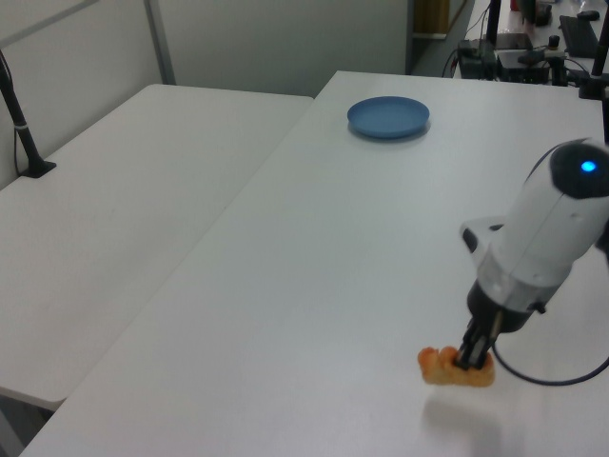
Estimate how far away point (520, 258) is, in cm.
60.4
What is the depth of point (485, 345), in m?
0.704
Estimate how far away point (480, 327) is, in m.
0.700
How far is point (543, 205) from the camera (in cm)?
55.5
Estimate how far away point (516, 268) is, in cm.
61.1
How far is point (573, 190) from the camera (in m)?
0.537
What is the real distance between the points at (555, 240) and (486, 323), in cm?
16.2
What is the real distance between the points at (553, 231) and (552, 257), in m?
0.033
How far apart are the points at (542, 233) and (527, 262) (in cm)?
4.5
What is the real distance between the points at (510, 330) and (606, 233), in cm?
15.7
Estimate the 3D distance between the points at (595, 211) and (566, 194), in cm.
3.0
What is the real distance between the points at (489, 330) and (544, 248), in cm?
15.7
